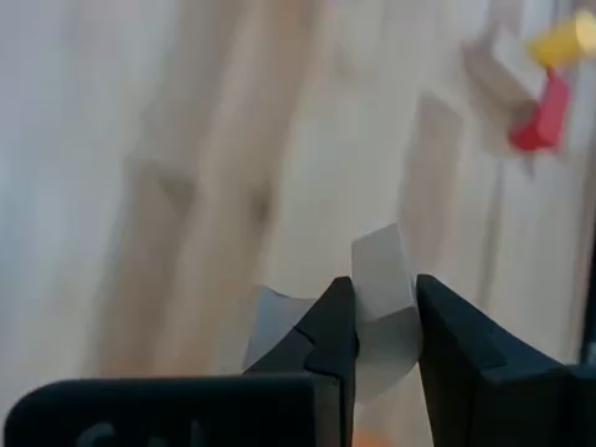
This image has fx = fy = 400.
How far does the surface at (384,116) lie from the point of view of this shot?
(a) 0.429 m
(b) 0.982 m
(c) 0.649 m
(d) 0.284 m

d

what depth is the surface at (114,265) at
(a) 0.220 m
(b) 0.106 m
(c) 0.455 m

a

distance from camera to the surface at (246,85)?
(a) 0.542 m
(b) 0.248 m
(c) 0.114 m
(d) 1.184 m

b

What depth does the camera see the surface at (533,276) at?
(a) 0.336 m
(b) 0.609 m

a

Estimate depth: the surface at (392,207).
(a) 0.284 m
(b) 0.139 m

a

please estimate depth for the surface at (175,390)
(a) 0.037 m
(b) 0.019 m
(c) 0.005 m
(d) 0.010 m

a

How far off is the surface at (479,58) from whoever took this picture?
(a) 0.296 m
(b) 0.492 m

a

